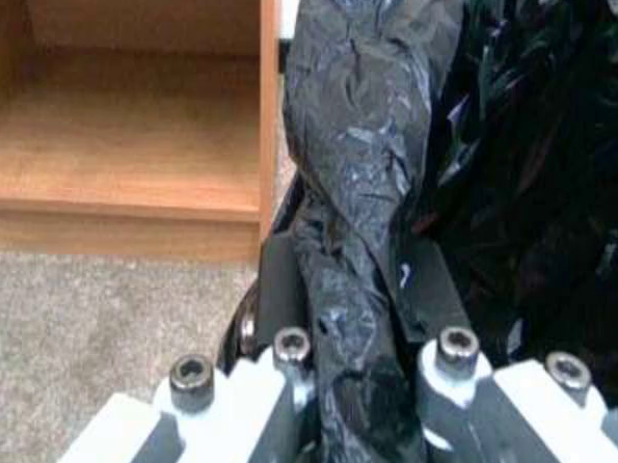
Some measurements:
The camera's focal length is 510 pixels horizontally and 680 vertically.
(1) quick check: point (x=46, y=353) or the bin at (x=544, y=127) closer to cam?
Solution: The bin at (x=544, y=127), I think.
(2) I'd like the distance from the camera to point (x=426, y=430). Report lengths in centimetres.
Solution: That's 9.7 cm.
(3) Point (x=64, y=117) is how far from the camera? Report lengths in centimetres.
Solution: 64.8 cm or so.
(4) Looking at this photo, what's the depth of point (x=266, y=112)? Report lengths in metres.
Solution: 0.511 m from the camera.
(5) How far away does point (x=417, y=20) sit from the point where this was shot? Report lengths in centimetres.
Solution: 13.2 cm or so.
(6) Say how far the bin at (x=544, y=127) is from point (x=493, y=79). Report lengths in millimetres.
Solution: Best guess: 29 mm.
